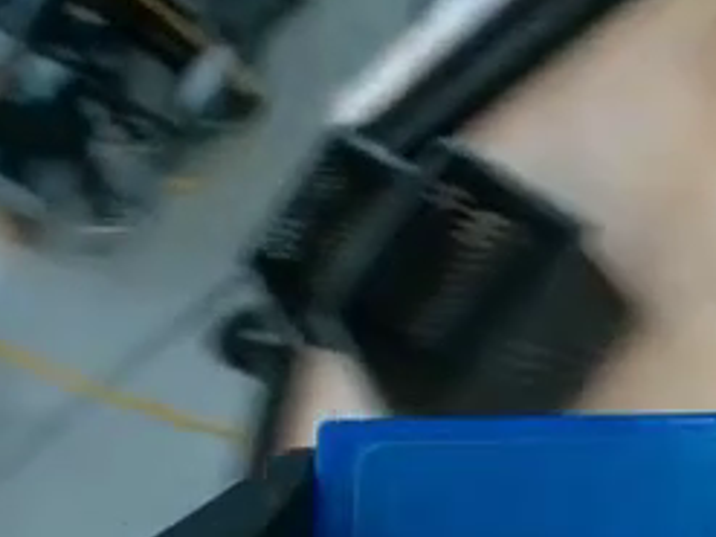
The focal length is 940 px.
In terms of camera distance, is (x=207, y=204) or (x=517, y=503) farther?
(x=207, y=204)

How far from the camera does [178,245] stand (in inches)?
163.07

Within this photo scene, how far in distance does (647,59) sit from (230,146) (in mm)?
3890

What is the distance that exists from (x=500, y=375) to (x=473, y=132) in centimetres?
25.8

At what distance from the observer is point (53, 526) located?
11.481 ft

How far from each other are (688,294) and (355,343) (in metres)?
0.168

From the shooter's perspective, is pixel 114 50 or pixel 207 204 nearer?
pixel 207 204

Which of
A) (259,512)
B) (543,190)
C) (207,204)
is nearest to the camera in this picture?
(259,512)

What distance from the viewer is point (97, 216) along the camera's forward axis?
482.9cm

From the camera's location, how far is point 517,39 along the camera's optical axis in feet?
1.826

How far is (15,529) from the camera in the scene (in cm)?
380.2

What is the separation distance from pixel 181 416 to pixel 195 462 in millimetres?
326

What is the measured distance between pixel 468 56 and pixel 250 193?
3.168m

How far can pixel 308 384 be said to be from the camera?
22.54 inches

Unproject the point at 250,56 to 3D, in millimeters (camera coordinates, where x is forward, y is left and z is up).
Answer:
(4811, 503, 1036)

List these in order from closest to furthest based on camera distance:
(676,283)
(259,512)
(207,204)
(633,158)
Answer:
(259,512)
(676,283)
(633,158)
(207,204)

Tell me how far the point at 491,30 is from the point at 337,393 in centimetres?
25.0

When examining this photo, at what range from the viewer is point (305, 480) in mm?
96

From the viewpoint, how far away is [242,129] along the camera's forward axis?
4281 millimetres

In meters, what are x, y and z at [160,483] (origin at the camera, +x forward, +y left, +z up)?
(2.925, 0.581, -0.650)

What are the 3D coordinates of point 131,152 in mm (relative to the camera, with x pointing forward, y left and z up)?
(4795, 1065, 554)

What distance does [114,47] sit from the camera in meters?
4.670
